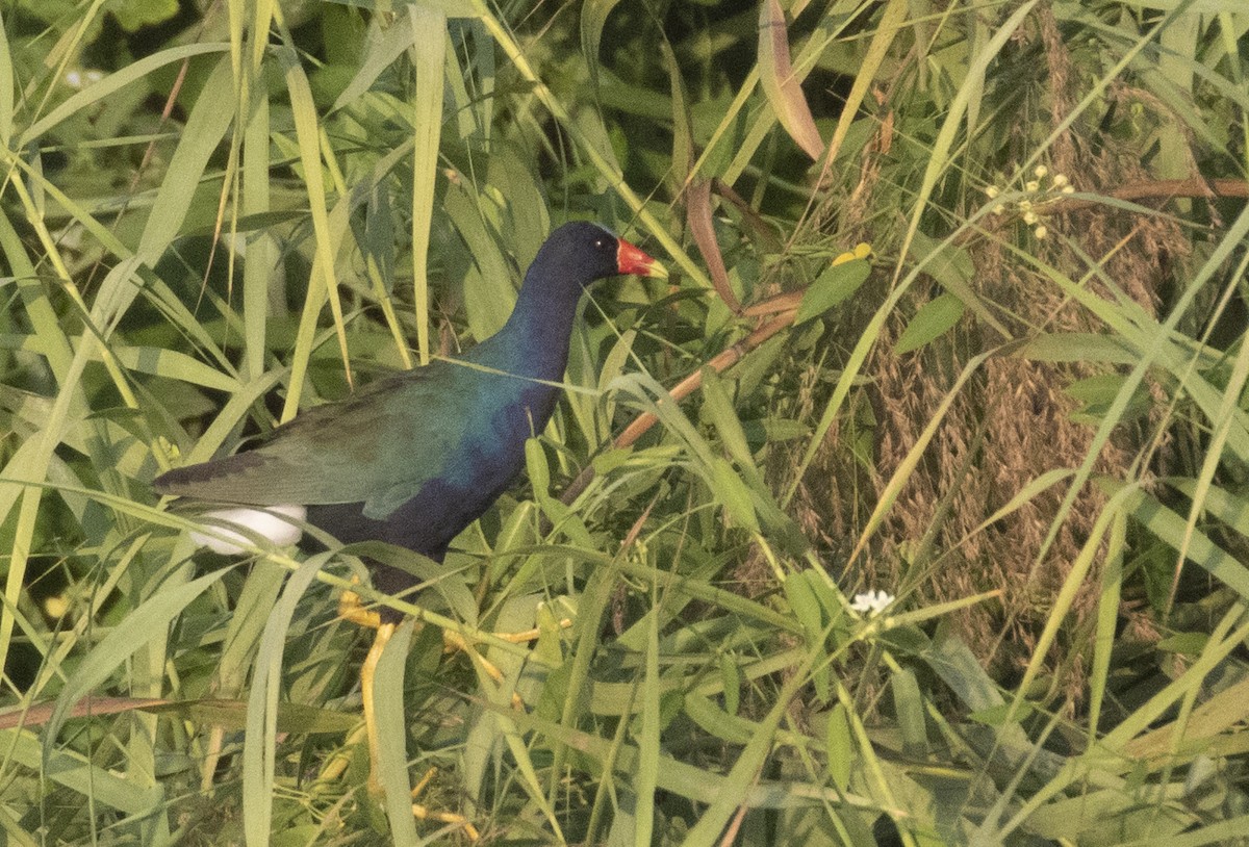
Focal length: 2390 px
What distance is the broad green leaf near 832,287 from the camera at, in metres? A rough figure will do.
1.3
